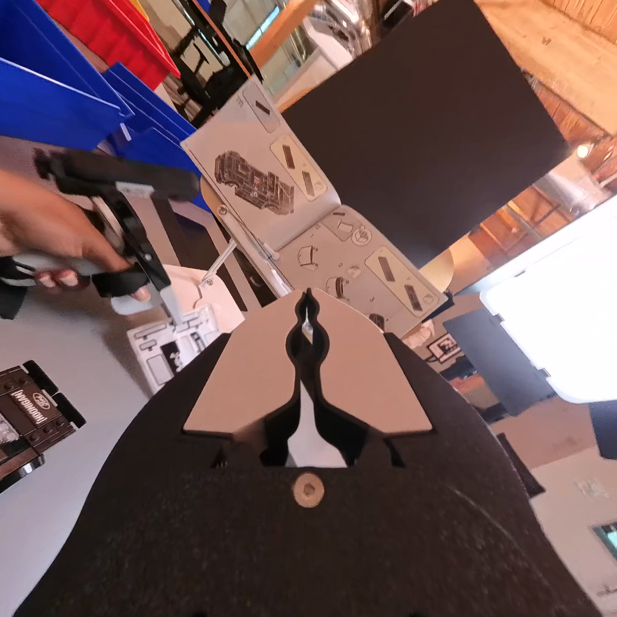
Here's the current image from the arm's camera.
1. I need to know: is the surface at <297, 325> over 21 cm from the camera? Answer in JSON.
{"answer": false}
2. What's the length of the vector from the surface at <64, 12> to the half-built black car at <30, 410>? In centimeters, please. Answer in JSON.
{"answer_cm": 75.4}
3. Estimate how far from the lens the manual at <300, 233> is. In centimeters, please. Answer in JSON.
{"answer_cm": 34.9}
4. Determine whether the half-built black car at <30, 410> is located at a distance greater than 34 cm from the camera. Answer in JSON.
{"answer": false}
